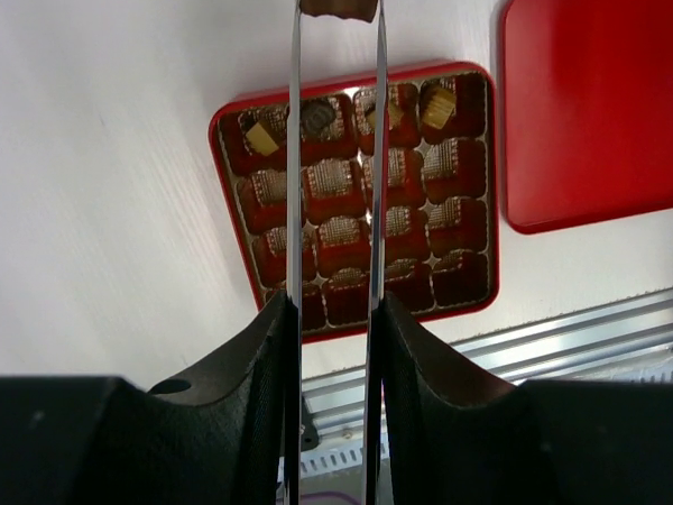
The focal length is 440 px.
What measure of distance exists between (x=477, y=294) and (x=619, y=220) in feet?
0.50

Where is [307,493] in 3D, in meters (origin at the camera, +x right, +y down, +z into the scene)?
(-0.031, 0.266, 0.487)

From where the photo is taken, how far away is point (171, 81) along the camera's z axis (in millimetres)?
310

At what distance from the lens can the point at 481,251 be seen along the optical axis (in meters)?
0.33

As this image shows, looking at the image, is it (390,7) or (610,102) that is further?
(610,102)

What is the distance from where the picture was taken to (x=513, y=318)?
16.39 inches

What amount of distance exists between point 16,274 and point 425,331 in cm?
38.6

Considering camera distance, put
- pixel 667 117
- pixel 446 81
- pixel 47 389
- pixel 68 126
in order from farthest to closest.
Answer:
pixel 667 117, pixel 68 126, pixel 446 81, pixel 47 389

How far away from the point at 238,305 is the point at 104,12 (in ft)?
0.78

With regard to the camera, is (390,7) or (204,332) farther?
(204,332)

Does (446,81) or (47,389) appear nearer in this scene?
(47,389)

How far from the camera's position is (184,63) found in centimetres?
30.5

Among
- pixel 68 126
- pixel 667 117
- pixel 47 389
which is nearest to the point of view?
pixel 47 389

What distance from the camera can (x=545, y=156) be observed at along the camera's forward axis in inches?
13.77

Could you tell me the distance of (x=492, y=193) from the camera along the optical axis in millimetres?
304

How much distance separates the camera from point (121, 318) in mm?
389

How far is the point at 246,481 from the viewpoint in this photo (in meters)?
0.07

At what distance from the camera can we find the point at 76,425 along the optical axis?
0.03m

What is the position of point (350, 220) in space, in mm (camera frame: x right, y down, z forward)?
(10, -23, 319)

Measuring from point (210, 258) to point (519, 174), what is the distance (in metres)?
0.26

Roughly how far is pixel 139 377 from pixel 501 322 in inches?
13.71

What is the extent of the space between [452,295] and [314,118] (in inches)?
6.80

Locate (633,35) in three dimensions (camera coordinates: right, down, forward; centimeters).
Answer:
(21.8, -15.9, 31.4)
